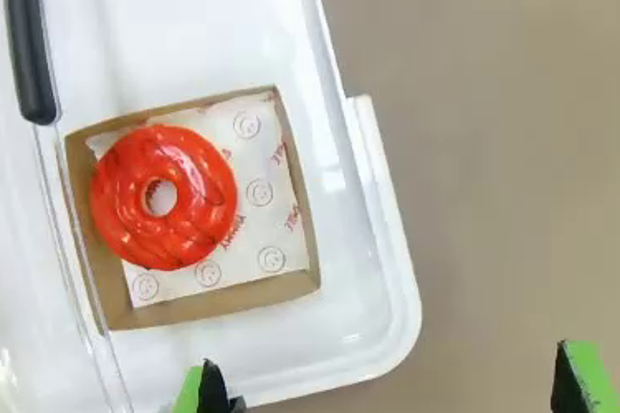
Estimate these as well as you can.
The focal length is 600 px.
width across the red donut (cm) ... 9.0
